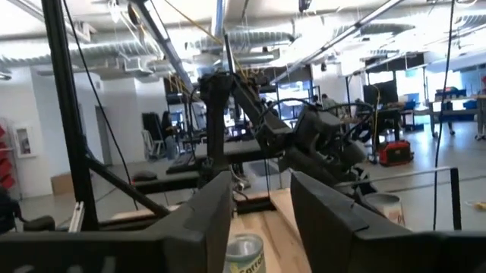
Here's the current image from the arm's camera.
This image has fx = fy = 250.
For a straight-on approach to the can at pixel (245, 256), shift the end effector 0.6 centimeters left and 21.7 centimeters down.
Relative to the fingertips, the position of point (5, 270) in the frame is lower.
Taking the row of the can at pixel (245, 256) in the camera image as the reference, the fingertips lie above it.
